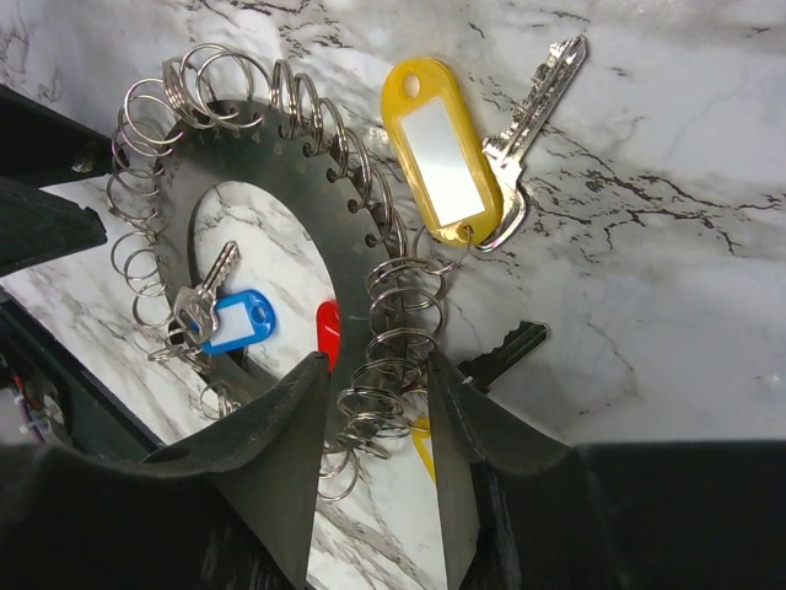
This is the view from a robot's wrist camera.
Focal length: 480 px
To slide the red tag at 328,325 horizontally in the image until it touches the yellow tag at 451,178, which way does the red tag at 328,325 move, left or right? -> right
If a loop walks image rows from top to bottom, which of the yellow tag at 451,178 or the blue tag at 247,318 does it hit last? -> the blue tag
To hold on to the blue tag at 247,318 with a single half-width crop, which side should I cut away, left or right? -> right
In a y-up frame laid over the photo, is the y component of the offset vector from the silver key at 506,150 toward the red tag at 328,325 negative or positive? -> negative
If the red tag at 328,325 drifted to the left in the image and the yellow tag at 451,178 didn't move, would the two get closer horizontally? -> no
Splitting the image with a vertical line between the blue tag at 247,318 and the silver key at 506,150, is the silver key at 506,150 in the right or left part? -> right
